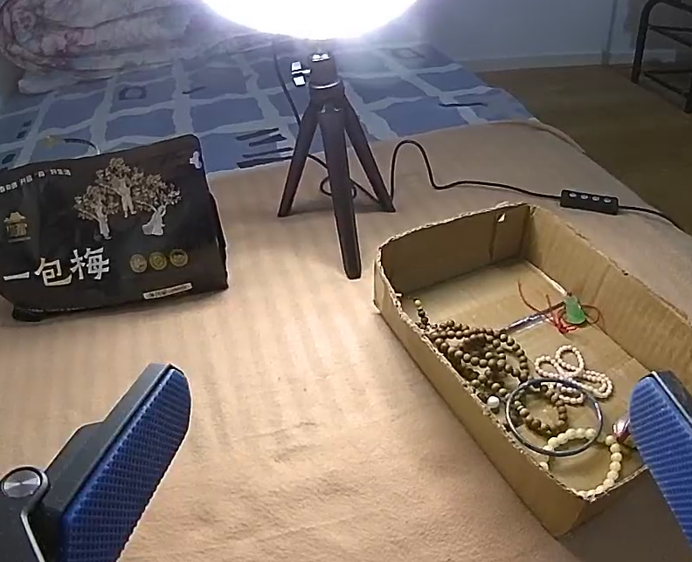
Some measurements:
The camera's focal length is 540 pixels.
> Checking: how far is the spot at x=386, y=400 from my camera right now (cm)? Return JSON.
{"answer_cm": 39.1}
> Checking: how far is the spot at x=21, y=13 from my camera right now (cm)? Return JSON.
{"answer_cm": 88.1}
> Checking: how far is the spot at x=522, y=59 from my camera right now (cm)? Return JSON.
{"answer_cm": 188.0}
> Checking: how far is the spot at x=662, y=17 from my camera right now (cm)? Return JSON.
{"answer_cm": 172.7}
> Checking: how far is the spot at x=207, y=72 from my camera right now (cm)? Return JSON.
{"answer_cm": 102.2}
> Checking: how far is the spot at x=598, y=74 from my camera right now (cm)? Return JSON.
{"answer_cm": 186.3}
